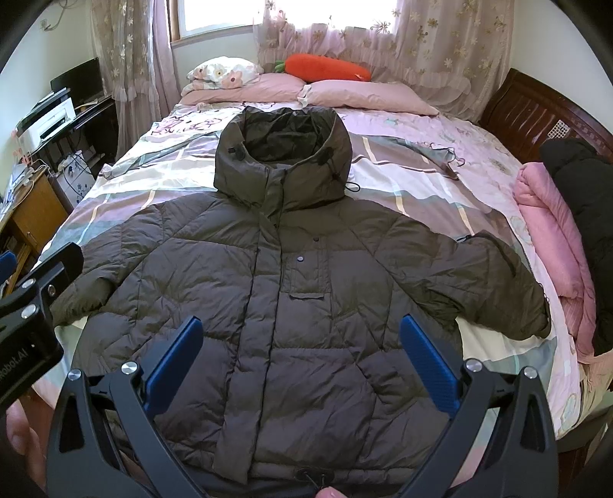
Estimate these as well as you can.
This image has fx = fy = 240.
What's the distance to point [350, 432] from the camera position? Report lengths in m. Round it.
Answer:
It's 0.22 m away.
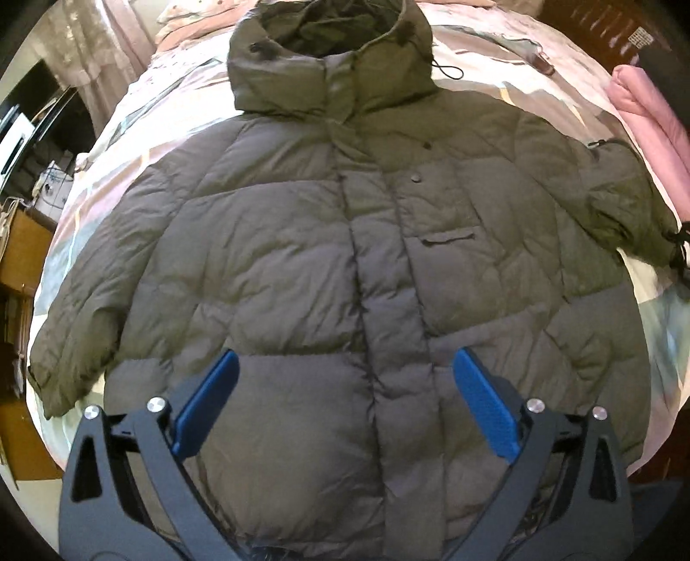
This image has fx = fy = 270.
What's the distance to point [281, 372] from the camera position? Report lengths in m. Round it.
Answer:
It's 0.19 m away.
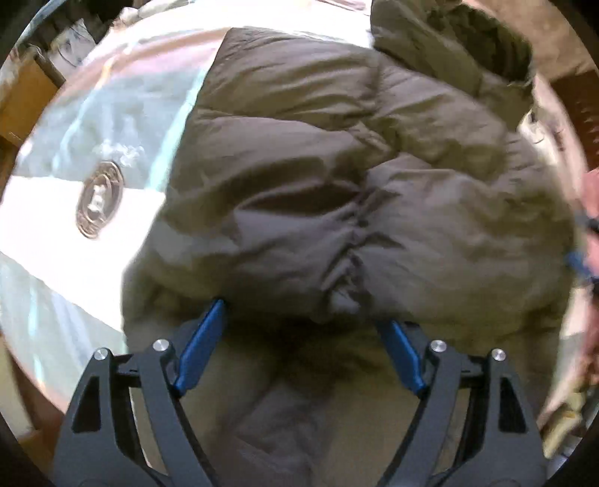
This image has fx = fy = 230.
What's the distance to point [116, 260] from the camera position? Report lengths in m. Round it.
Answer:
It's 0.16 m away.
